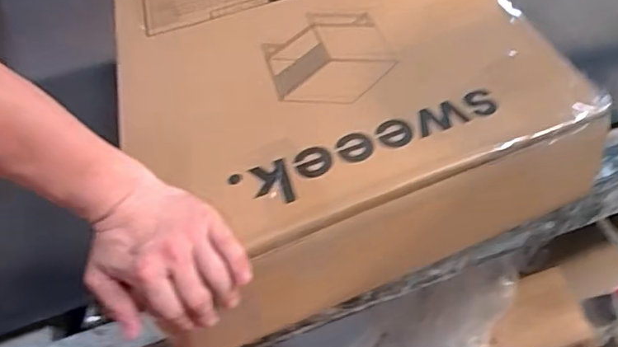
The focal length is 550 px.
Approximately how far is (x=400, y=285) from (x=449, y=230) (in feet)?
0.489

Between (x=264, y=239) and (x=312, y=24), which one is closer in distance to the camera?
(x=264, y=239)

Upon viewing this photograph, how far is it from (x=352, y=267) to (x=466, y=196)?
0.450 ft

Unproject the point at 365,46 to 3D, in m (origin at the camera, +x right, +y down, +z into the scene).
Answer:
(0.069, -0.152, 0.653)

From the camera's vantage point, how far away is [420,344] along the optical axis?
131.1 cm

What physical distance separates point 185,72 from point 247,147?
0.164 m

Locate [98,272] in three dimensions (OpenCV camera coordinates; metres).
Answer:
(-0.162, 0.076, 0.509)

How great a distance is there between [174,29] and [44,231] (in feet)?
0.935

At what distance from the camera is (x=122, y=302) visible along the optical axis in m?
0.510

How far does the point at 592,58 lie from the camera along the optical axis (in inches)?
31.35

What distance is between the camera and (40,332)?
742 mm

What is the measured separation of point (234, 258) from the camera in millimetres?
510

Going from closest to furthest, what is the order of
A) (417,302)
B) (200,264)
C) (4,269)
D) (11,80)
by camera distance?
(11,80) < (200,264) < (4,269) < (417,302)

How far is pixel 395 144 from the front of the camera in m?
0.556

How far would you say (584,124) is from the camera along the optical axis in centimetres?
52.7

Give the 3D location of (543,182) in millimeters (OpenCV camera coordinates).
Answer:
(260, 12, 585)

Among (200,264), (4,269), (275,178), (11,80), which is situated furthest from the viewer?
(4,269)

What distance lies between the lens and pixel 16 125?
0.443 m

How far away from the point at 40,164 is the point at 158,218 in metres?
0.100

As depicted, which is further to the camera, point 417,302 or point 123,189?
point 417,302

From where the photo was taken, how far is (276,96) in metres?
0.636

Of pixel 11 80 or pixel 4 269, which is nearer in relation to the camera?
pixel 11 80

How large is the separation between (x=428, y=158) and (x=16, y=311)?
49.1cm
